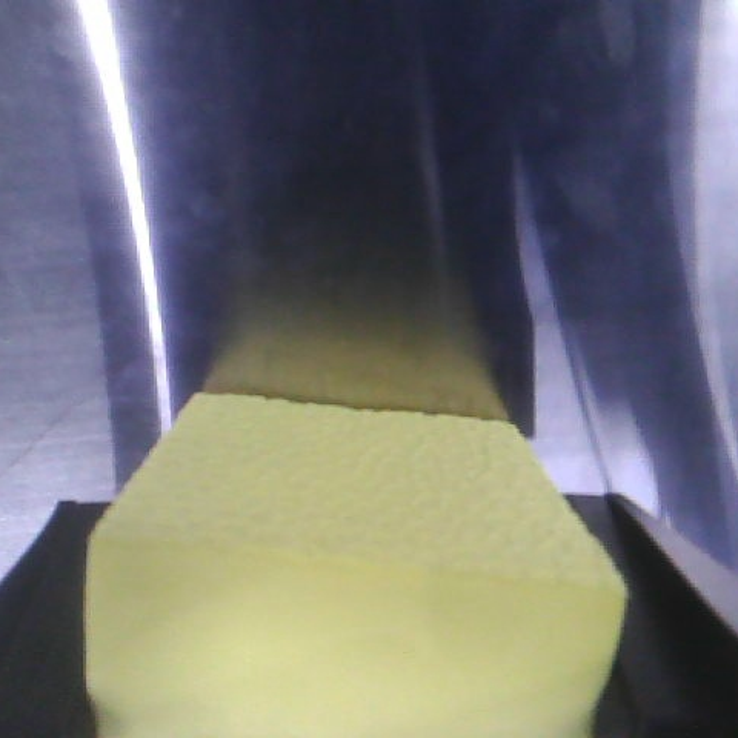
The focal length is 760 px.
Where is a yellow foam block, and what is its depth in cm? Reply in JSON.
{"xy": [312, 569], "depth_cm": 7.4}
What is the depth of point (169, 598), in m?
0.07
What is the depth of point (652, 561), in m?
0.09
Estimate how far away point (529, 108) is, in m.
0.12
